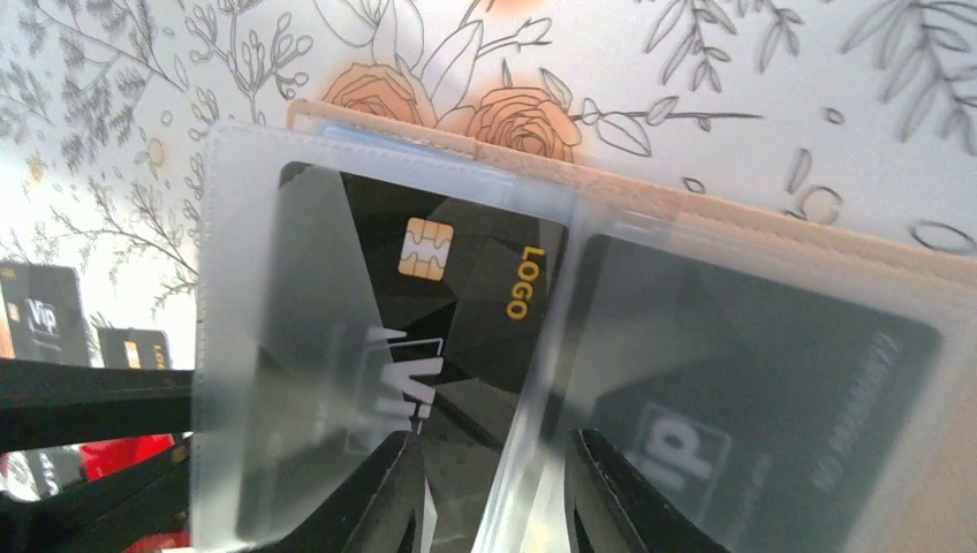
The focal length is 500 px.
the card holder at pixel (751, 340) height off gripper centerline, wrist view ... 2.7 cm up.
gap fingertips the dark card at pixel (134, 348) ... 17.7 cm.
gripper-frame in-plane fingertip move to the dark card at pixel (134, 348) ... 14.8 cm to the left and 3.7 cm down.
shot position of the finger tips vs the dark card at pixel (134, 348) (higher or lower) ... Lower.
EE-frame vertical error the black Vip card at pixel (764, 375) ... 2.2 cm up.
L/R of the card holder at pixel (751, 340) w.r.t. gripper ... Right.
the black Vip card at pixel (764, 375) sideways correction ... 4.4 cm to the right.
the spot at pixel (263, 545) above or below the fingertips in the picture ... Below.
